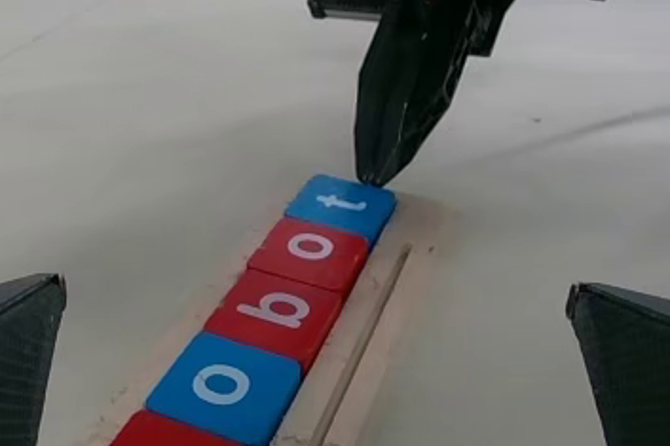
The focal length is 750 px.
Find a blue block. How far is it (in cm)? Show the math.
Pixel: (230, 388)
Opposite edges: (173, 364), (283, 412)
Apparent size = √((283 − 173)² + (412 − 364)²) = 120 px
Real size ≈ 3.0 cm
Depth = focal length × real size ÷ apparent size = 750 × 3.0 ÷ 120 = 18.8 cm
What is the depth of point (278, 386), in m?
0.178
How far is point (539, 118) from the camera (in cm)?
29.3
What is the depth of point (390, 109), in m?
0.257
